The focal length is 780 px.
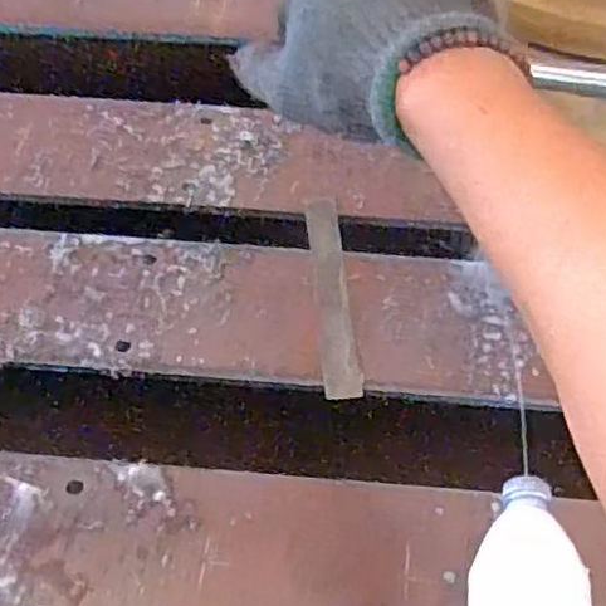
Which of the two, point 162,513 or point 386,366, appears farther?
point 386,366

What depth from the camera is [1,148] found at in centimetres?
85.2

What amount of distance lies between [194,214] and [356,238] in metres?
0.167

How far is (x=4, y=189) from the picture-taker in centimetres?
81.0

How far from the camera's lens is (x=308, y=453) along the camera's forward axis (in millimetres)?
642

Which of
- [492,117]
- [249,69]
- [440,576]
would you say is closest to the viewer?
[492,117]

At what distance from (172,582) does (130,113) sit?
0.522m

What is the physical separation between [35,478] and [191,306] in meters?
0.198

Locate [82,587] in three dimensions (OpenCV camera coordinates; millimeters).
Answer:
(-162, 209, 569)

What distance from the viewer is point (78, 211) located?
79.4 cm

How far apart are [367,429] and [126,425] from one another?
0.654ft

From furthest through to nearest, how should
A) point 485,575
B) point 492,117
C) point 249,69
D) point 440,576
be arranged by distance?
point 440,576 > point 485,575 > point 249,69 > point 492,117

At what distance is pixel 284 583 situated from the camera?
570 mm

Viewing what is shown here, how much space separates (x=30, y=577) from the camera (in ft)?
1.895

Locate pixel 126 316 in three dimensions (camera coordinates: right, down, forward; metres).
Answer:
(-0.159, 0.013, 0.714)

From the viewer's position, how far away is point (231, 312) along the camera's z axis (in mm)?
712

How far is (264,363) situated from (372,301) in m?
0.117

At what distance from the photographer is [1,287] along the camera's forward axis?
73.6 centimetres

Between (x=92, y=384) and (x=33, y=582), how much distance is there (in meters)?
0.168

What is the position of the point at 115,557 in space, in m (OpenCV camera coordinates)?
(-0.140, 0.190, 0.580)

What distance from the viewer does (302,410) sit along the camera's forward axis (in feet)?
2.150

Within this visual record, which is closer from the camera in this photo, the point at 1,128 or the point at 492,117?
the point at 492,117

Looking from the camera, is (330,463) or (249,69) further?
(330,463)
